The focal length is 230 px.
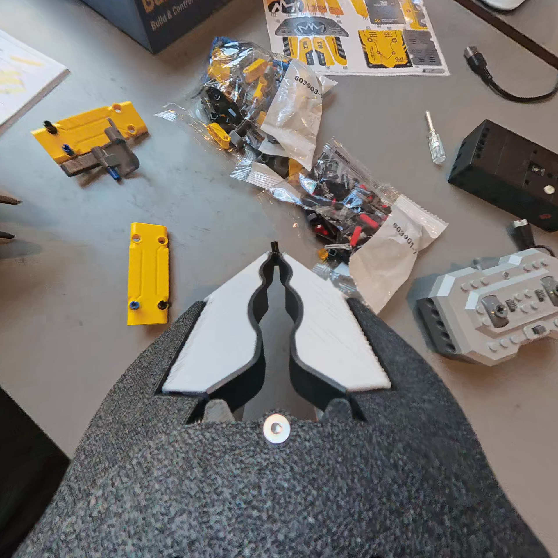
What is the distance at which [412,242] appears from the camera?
0.554 feet

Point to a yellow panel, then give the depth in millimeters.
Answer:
(148, 274), 162 millimeters

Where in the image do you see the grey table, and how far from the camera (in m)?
[211,196], 0.194 m

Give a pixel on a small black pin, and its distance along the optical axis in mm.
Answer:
(274, 247), 148 mm

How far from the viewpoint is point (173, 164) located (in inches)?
7.76

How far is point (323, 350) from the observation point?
7.5 cm

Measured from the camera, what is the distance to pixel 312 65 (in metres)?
0.24

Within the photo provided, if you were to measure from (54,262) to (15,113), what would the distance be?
13.7 cm

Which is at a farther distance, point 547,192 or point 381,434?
point 547,192

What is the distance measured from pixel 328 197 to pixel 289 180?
3.6cm

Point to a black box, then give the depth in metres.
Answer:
(507, 175), 0.196 metres

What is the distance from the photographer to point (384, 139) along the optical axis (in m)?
0.23

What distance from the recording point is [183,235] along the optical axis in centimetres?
18.4

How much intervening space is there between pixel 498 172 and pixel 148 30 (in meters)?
0.32

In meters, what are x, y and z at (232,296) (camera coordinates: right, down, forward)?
(-0.019, 0.007, 0.098)

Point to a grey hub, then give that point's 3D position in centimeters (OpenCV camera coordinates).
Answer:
(489, 311), at (13.5, 2.1, 15.1)

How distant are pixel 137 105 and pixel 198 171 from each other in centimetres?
8.6

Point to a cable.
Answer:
(489, 78)

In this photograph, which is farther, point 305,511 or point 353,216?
point 353,216

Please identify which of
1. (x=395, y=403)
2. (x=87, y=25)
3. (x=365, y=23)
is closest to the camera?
(x=395, y=403)

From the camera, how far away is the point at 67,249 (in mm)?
172

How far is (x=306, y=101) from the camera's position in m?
0.19

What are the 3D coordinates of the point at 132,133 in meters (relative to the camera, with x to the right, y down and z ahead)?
(-0.120, -0.119, 0.192)
